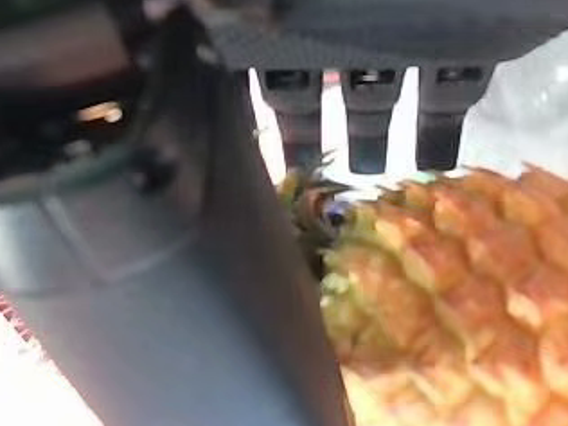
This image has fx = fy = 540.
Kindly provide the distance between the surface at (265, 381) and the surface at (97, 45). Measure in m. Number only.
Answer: 0.049
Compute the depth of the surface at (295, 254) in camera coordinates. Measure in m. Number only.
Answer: 0.080
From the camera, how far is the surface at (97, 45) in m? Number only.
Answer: 0.054
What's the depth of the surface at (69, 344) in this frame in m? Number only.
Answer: 0.067
